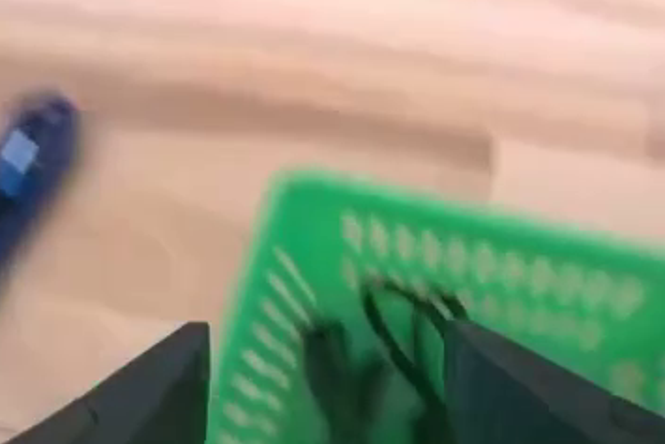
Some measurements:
[request] Can you see if the green basket at (581, 302) is left of the fingertips?
[reply] no
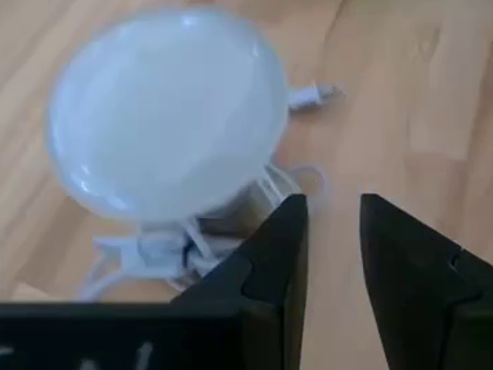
[request] Can you see if the frosted white lamp dome at (169, 115) is left of the fingertips?
[reply] yes
